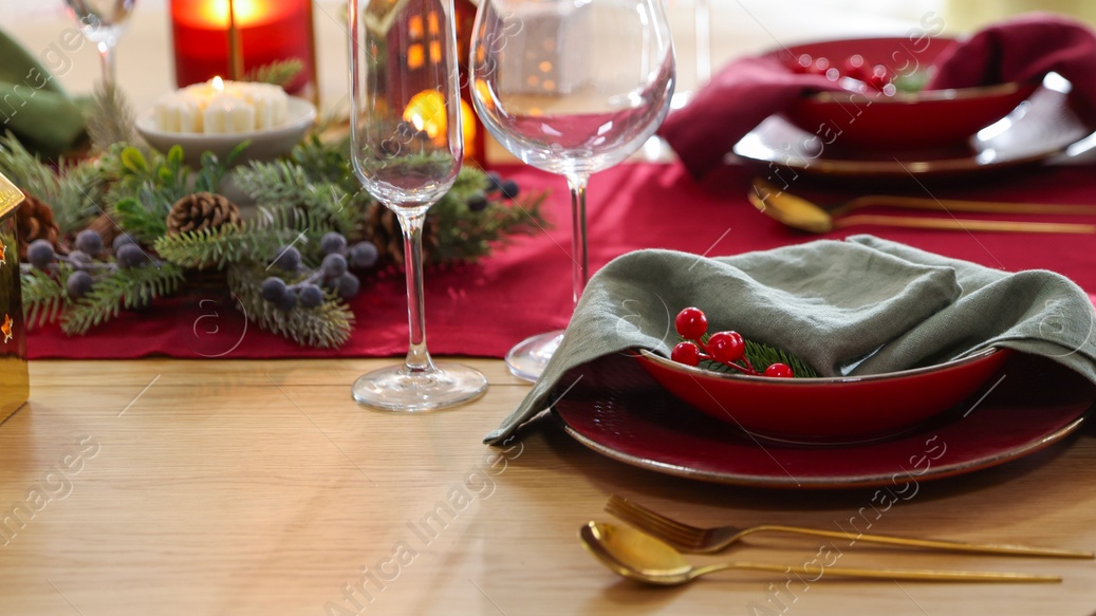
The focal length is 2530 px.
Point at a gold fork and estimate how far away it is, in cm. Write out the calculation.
Location: (735, 535)
Endpoints: (606, 507), (1093, 555)
Apparent size = √((1093 - 606)² + (555 - 507)²) = 489 px
Real size ≈ 21.4 cm
Depth = focal length × real size / apparent size = 2530 × 21.4 / 489 = 110.7 cm
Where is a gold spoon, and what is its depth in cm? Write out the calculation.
Location: (676, 566)
Endpoints: (582, 543), (1059, 583)
Apparent size = √((1059 - 582)² + (583 - 543)²) = 479 px
Real size ≈ 20.6 cm
Depth = focal length × real size / apparent size = 2530 × 20.6 / 479 = 108.8 cm
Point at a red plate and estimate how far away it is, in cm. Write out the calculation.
Location: (746, 460)
Endpoints: (569, 429), (1091, 409)
Apparent size = √((1091 - 569)² + (429 - 409)²) = 522 px
Real size ≈ 24.3 cm
Depth = focal length × real size / apparent size = 2530 × 24.3 / 522 = 117.8 cm
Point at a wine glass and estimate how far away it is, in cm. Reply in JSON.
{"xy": [408, 138], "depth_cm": 122.3}
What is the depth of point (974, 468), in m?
1.135
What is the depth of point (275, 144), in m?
1.454
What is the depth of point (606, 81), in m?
1.257
